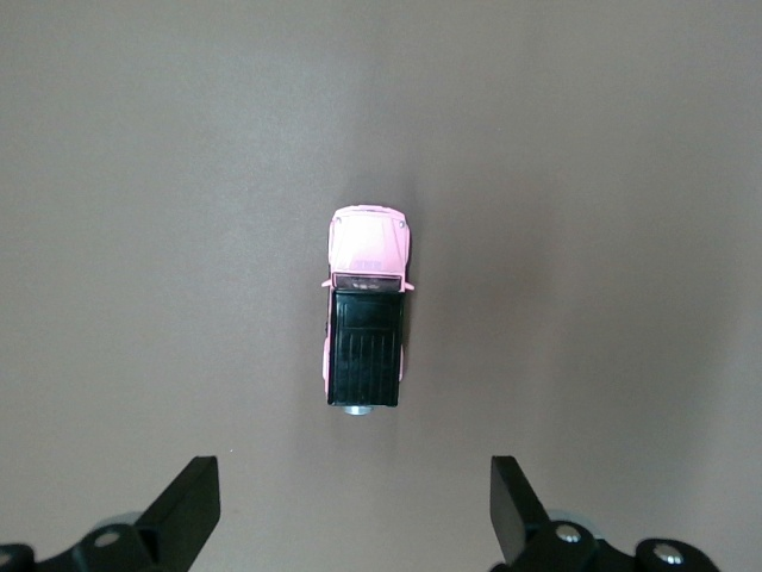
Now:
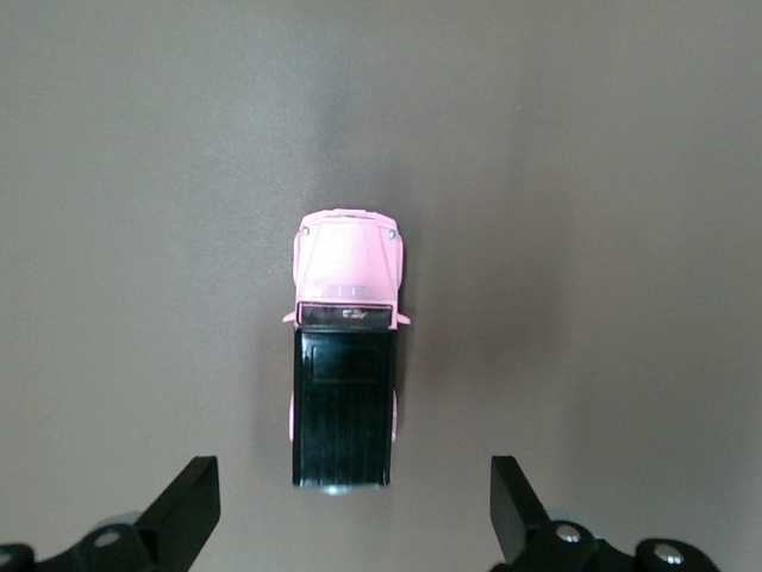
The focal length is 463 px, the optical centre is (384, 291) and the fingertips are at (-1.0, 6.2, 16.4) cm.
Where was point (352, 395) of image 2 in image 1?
[372, 339]
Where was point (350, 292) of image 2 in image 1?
[371, 266]
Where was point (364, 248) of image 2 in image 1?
[381, 234]
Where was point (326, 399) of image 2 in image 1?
[353, 341]
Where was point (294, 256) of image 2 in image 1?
[329, 239]
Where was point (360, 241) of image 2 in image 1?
[378, 229]
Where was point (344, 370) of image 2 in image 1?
[367, 320]
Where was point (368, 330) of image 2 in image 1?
[384, 293]
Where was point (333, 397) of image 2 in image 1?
[358, 340]
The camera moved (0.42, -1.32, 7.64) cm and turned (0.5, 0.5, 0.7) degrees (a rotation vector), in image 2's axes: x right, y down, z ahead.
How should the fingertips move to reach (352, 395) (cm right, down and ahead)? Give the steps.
Match in image 1: (372, 339)
Lens distortion: small
Without the rotation = (372, 339) rotated by (-0.5, -0.5, -0.7) degrees = (369, 343)
Disparity in y = 343 - 395 = -52 px
Pixels from centre = 343 - 291 = 52 px
Depth = (focal length · move down - pixels from centre · move ahead) / disparity = (463 · (-1.32) - 52 · 7.64) / (-52) = (-611.16 - 397.28) / (-52) = -1008.44 / (-52) = 19.4 cm
Right of the camera = (x - centre x) · depth / focal length = (352 - 384) · 19.4 / 463 = -1.3 cm
Down from the camera = (y - centre y) · depth / focal length = (395 - 291) · 19.4 / 463 = 4.4 cm
Offset = (right, down, depth) - fingertips = (-1.3, 4.4, 19.4) - (-1.0, 6.2, 16.4) = (-0.3, -1.8, 3.0) cm
Between the fingers? no
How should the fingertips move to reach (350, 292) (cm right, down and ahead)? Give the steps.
Match in image 1: (371, 266)
Lens distortion: small
Without the rotation = (371, 266) rotated by (-0.5, -0.5, -0.7) degrees = (367, 270)
Disparity in y = 270 - 292 = -22 px
Pixels from centre = 270 - 291 = -21 px
Depth = (focal length · move down - pixels from centre · move ahead) / disparity = (463 · (-1.32) - (-21) · 7.64) / (-22) = (-611.16 - (-160.44)) / (-22) = -450.72 / (-22) = 20.5 cm
Right of the camera = (x - centre x) · depth / focal length = (350 - 384) · 20.5 / 463 = -1.5 cm
Down from the camera = (y - centre y) · depth / focal length = (292 - 291) · 20.5 / 463 = 0.0 cm
Offset = (right, down, depth) - fingertips = (-1.5, 0.0, 20.5) - (-1.0, 6.2, 16.4) = (-0.5, -6.2, 4.1) cm
Between the fingers? no
